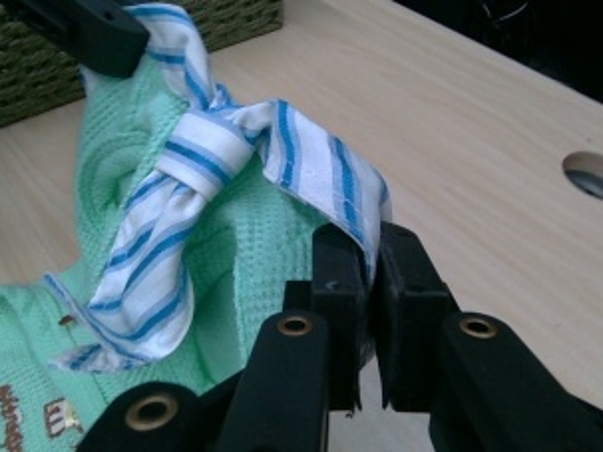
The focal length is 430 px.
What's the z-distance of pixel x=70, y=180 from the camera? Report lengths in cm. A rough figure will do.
28

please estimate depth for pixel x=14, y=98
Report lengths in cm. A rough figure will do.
31

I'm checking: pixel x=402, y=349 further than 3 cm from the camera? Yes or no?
yes

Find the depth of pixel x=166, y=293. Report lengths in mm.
94

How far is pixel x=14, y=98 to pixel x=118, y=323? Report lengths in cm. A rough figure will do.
29

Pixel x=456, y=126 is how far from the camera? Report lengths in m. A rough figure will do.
0.32

